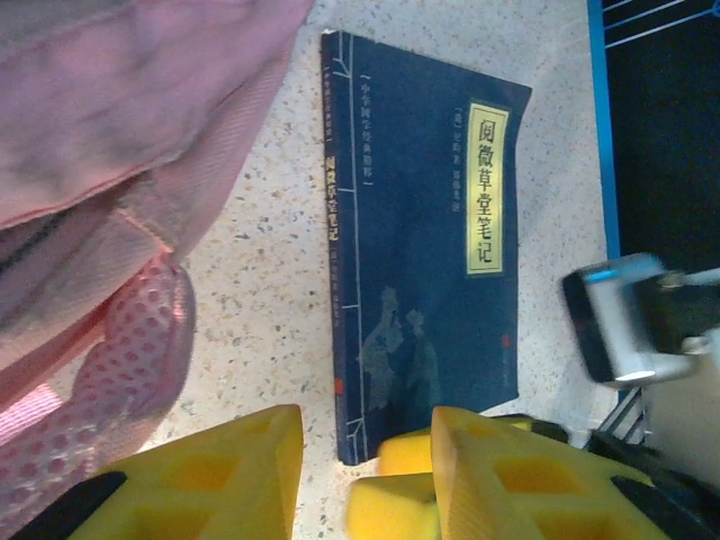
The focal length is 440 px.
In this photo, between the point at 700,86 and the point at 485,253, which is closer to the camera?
the point at 485,253

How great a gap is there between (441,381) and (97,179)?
0.179m

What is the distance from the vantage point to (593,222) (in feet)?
1.318

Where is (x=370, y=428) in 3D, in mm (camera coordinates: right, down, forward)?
(5, 70, 193)

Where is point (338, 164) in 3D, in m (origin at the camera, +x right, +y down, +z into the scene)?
(-0.009, -0.044, 0.186)

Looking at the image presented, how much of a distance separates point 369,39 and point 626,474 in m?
0.197

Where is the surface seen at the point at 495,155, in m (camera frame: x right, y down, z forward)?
(0.082, -0.069, 0.265)

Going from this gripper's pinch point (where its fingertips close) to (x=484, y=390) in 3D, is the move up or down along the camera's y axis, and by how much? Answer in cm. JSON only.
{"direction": "down", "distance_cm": 3.8}

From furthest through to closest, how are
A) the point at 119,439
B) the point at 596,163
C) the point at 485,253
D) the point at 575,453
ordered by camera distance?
the point at 596,163 → the point at 485,253 → the point at 119,439 → the point at 575,453

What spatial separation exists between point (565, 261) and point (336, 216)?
0.246 meters

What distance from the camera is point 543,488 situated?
7.0 cm

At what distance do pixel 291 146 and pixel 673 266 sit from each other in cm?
45.0

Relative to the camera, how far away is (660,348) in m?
0.132

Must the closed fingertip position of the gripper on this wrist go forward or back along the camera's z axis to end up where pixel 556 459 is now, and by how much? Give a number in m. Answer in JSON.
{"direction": "back", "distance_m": 0.025}

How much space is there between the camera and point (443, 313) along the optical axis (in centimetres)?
23.1

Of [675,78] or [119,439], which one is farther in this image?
[675,78]

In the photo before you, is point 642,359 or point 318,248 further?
point 318,248

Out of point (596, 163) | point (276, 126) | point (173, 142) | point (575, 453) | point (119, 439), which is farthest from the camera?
point (596, 163)

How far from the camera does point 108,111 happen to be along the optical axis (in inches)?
5.14

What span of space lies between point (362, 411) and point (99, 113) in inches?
5.80

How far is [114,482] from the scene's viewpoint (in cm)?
6.2

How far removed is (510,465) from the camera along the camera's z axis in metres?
0.070

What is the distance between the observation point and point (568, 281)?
6.14 inches

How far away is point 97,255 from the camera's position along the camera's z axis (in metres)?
0.127

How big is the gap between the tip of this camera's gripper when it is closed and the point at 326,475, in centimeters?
10.8

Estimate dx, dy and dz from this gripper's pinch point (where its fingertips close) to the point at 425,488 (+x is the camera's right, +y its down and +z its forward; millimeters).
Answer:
(17, 27, 28)

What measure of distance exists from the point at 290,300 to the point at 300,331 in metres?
0.013
